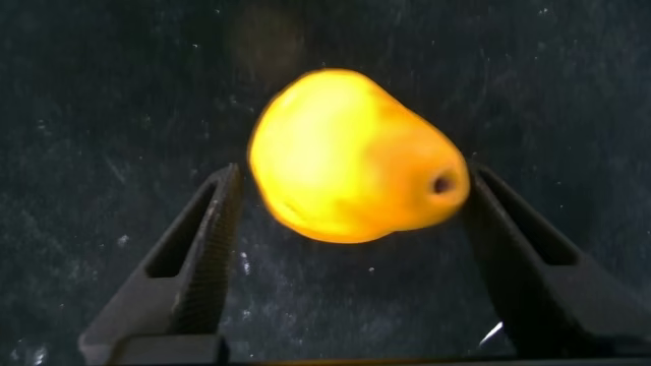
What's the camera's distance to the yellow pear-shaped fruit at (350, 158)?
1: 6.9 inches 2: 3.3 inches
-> 2
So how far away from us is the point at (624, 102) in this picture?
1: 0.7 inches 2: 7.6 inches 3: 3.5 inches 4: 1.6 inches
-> 2
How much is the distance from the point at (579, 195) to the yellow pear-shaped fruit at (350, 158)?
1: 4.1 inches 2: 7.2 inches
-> 2
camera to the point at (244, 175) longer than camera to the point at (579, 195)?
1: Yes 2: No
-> 2
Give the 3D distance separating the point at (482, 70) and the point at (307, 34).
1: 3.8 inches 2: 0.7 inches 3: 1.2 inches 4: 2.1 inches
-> 1
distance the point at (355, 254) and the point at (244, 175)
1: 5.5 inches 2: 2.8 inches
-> 2
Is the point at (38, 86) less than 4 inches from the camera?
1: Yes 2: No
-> 2
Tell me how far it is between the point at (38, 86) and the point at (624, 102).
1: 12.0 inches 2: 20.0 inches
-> 1
